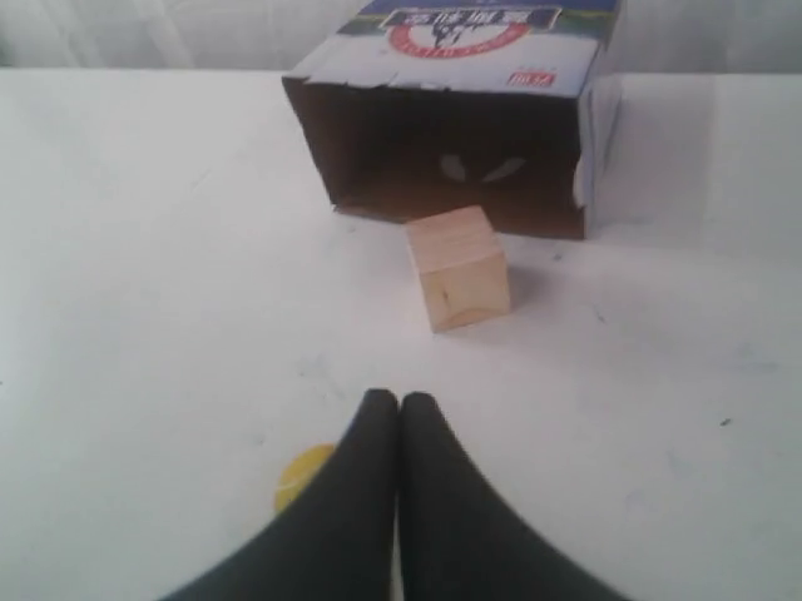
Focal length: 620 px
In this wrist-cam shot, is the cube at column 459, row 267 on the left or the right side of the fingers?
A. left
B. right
B
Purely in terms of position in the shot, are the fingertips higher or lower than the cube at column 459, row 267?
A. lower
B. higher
A
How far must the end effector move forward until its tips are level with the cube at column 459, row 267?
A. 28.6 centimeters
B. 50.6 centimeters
A
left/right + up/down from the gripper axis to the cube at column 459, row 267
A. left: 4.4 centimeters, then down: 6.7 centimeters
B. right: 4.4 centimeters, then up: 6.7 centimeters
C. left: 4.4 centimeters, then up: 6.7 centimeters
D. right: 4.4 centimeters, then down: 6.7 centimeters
D
